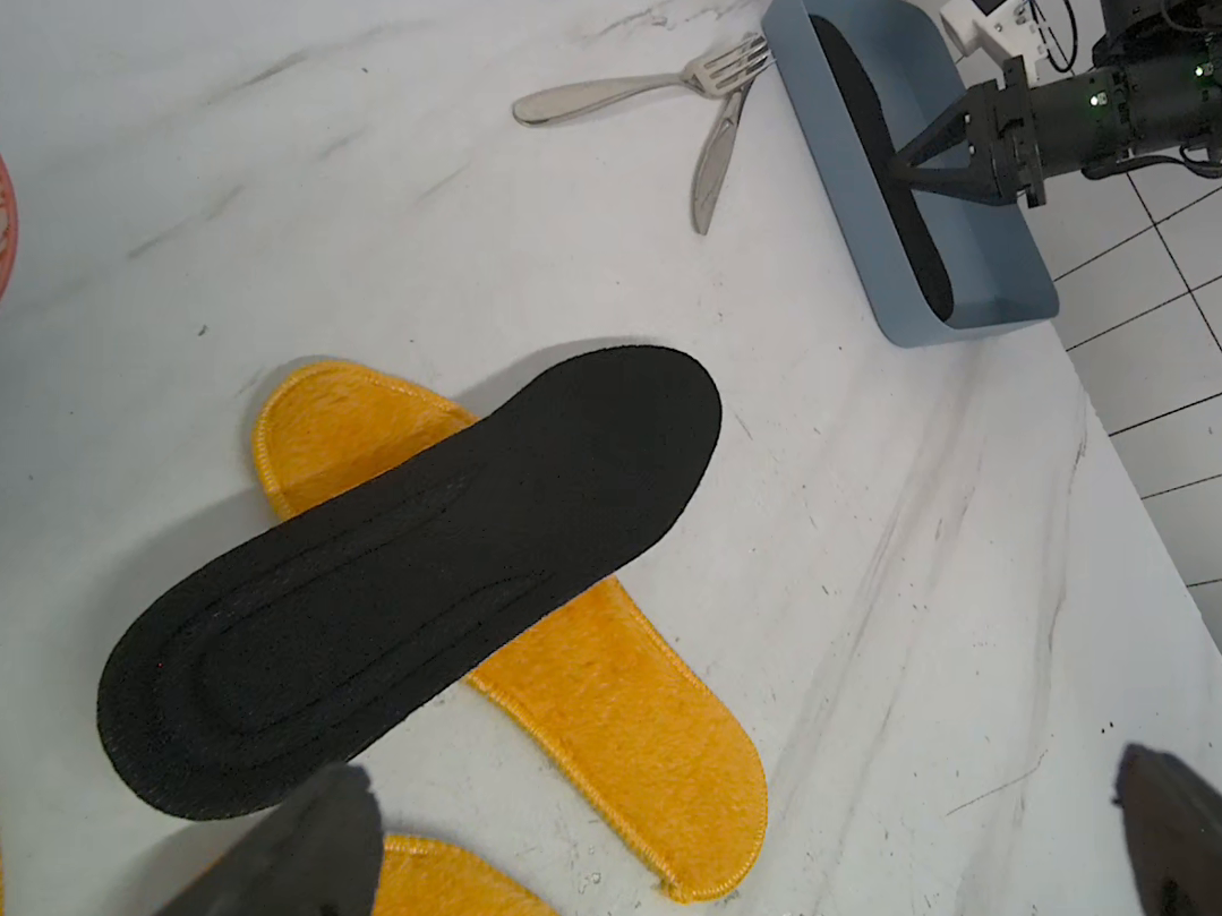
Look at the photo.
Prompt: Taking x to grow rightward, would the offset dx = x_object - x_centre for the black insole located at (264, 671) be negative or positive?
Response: negative

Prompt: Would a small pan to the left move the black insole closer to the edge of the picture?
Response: no

